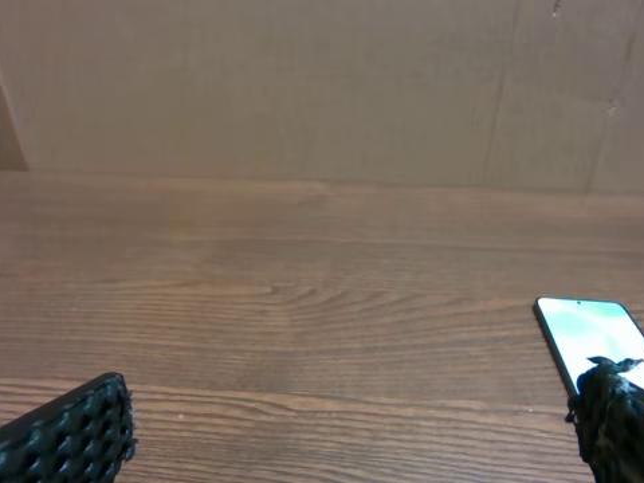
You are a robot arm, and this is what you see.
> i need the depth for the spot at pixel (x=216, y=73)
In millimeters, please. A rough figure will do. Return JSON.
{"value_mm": 566}
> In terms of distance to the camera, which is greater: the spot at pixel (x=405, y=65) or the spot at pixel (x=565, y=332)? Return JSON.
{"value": "spot at pixel (x=405, y=65)"}
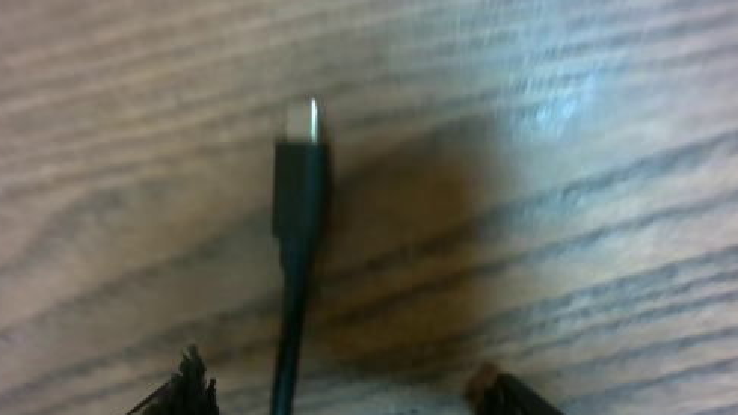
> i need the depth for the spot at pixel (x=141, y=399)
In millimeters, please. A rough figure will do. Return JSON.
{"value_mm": 113}
